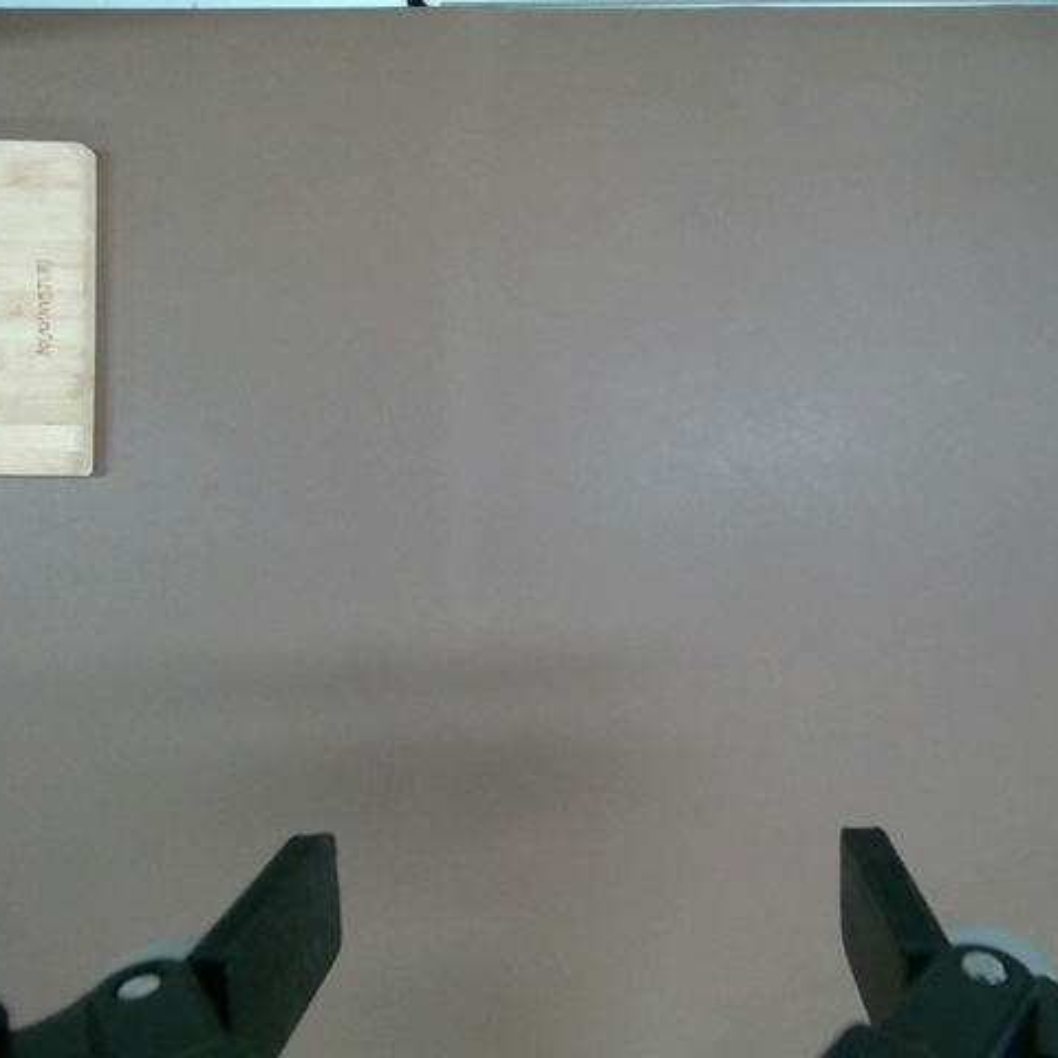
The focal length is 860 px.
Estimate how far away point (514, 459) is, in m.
0.63
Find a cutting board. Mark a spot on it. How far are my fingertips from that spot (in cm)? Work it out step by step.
Where the fingertips would meet: pixel (590, 843), depth ~ 16.4 cm
Cutting board: pixel (16, 203), depth ~ 60.6 cm
Ahead = object depth - fingertip depth = 60.6 - 16.4 = 44.2 cm
Right of the fingertips ~ -44.1 cm
Down from the fingertips ~ -29.5 cm
Distance = sqrt(ahead**2 + right**2 + down**2) = sqrt(44.2**2 + (-44.1)**2 + (-29.5)**2) = 69.1 cm
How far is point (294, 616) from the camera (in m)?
0.63
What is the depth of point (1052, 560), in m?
0.64
